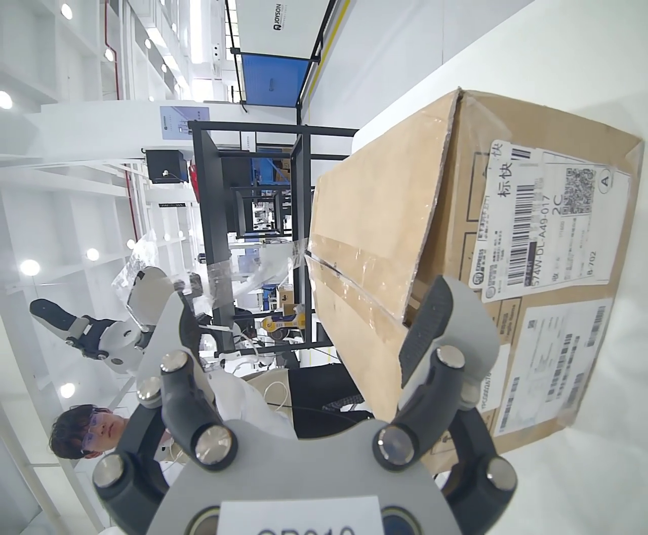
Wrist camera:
(1) How far away does the spot at pixel (x=371, y=99) sit from the point where this was shot in mm?
Solution: Looking through the camera, the spot at pixel (x=371, y=99) is about 1857mm away.
(2) How much farther from the camera is the spot at pixel (x=326, y=411) than the spot at pixel (x=523, y=460) in mm?
Solution: The difference in camera distance, the spot at pixel (x=326, y=411) minus the spot at pixel (x=523, y=460), is 603mm.
(3) If I'm looking through this camera, how far away is the spot at pixel (x=187, y=378) in mm?
Solution: In this image, the depth of the spot at pixel (x=187, y=378) is roughly 73mm.
(4) Give the 3D distance separating the spot at pixel (x=187, y=378) and the spot at pixel (x=423, y=229). (in mm)
Solution: In the real scene, the spot at pixel (x=187, y=378) and the spot at pixel (x=423, y=229) are separated by 124mm, point to point.
(5) Need to know the nearer one: the spot at pixel (x=423, y=229) or the spot at pixel (x=307, y=306).
Solution: Looking at the spot at pixel (x=423, y=229) and the spot at pixel (x=307, y=306), the camera sits closer to the spot at pixel (x=423, y=229).
(6) Need depth of the spot at pixel (x=380, y=191) from the camera. (in mm)
Solution: The camera is separated from the spot at pixel (x=380, y=191) by 181mm.
(7) From the spot at pixel (x=326, y=411), how far is the spot at pixel (x=523, y=460) in mm?
Solution: Taking depth into account, the spot at pixel (x=326, y=411) and the spot at pixel (x=523, y=460) are 703mm apart.
